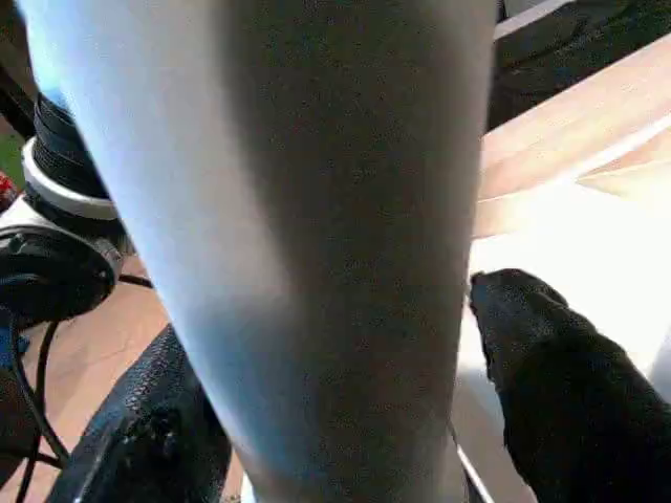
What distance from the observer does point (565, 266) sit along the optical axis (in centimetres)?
27.6

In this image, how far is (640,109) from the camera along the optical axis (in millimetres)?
391

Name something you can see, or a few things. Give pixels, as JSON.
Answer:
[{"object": "leg", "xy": [316, 232]}]
